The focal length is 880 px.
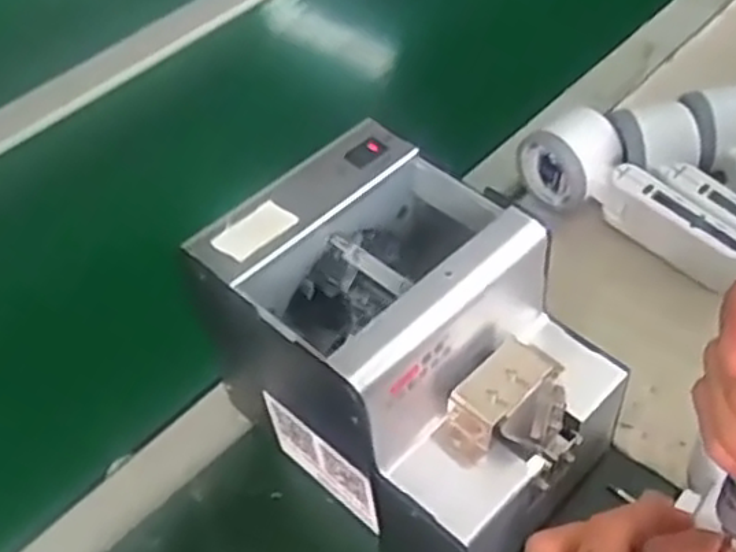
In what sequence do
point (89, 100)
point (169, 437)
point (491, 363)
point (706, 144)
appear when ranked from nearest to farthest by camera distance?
point (491, 363), point (169, 437), point (706, 144), point (89, 100)

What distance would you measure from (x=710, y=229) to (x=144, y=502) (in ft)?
1.211

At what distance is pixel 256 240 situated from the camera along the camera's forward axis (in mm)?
411

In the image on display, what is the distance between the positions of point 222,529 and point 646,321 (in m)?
0.280

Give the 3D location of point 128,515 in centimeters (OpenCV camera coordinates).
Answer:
(-12.7, 12.9, 49.0)

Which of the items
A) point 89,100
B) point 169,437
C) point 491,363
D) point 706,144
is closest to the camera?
point 491,363

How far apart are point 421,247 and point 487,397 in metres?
0.114

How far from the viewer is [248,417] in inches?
20.18

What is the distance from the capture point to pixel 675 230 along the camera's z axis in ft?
1.772

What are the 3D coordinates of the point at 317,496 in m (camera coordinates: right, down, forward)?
(-0.027, 0.120, 0.483)

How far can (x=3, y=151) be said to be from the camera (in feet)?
2.375

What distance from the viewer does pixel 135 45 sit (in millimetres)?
845

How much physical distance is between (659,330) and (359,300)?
0.656 ft

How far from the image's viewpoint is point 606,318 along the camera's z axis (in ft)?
1.775

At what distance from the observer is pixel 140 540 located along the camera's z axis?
0.473 m

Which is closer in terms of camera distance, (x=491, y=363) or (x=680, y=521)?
(x=680, y=521)

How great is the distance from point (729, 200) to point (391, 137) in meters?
0.240

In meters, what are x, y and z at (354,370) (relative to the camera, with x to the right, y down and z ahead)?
(-0.005, 0.039, 0.361)

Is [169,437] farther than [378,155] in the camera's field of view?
Yes

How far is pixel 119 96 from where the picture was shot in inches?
29.90

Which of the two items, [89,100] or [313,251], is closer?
[313,251]

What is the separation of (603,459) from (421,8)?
1.058 meters

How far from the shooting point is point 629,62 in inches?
28.11
